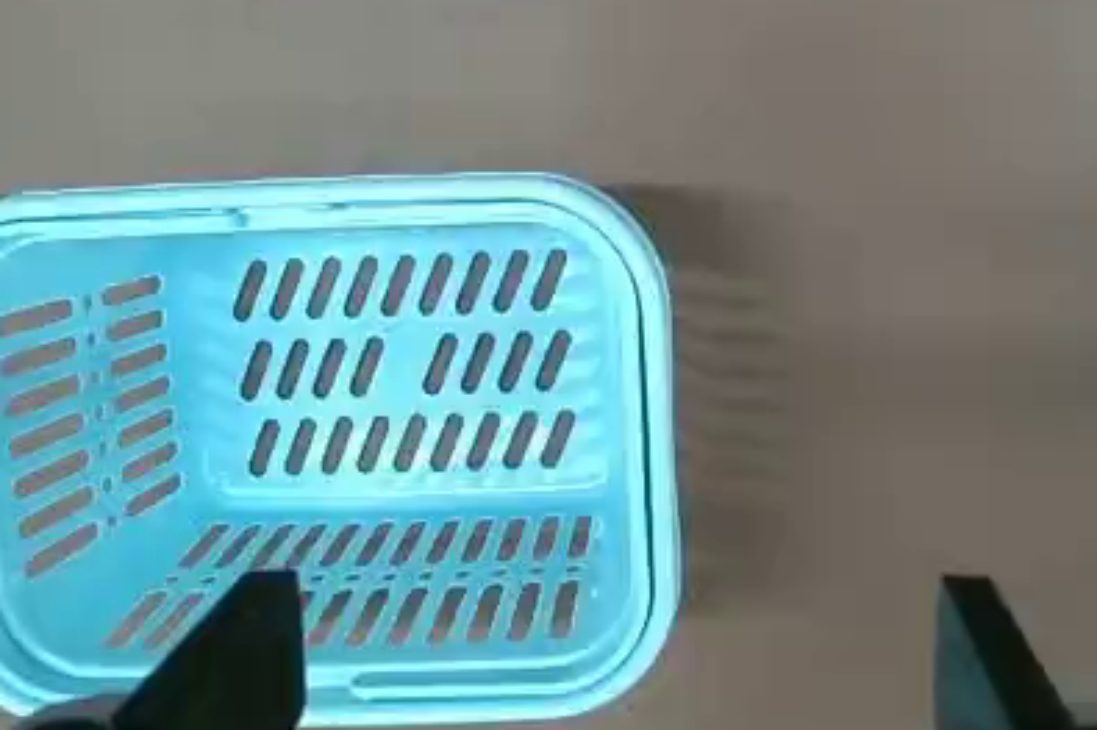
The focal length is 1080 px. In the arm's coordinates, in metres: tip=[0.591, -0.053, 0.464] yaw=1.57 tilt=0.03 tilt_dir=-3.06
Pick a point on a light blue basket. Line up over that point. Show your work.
Light blue basket: pixel (292, 204)
Going straight down, the gripper lands at: (684, 257)
Offset right in the image ~ -0.156 m
Offset up in the image ~ 0.041 m
Image right, in the arm's axes = (cos(yaw), sin(yaw)) = (cos(1.57), sin(1.57)) = (0.001, 1.000)
Image up, in the arm's axes = (-sin(yaw), cos(yaw)) = (-1.000, 0.001)
Move = offset right * image right + offset up * image up = -0.156 * (0.001, 1.000) + 0.041 * (-1.000, 0.001) = (-0.041, -0.156) m
Goal = tip + move = (0.591, -0.053) + (-0.041, -0.156) = (0.550, -0.209) m
Length of the move = sqrt((-0.041)**2 + (-0.156)**2) = 0.161 m
Lined up already (within 0.02 m)? 0.161 >= 0.02, so no
